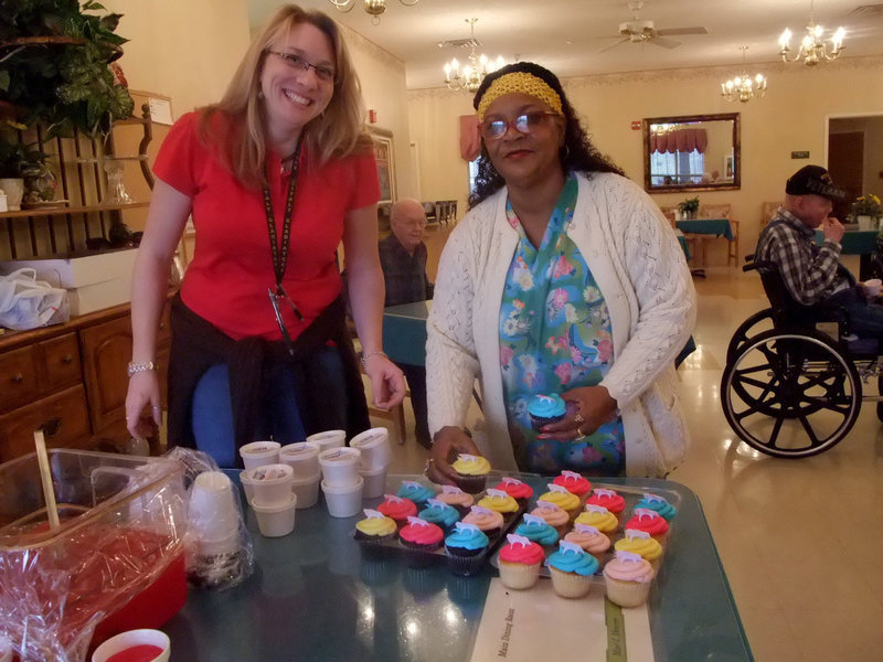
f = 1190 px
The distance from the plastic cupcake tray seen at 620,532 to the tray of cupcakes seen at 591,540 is 9 centimetres.
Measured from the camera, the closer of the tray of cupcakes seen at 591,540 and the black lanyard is the tray of cupcakes.
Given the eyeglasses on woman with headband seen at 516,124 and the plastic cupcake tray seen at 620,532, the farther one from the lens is the eyeglasses on woman with headband.
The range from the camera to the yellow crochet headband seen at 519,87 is 223 centimetres.
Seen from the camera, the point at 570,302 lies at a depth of 224 centimetres.
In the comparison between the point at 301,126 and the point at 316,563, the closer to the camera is the point at 316,563.
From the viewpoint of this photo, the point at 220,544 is 178 centimetres away.
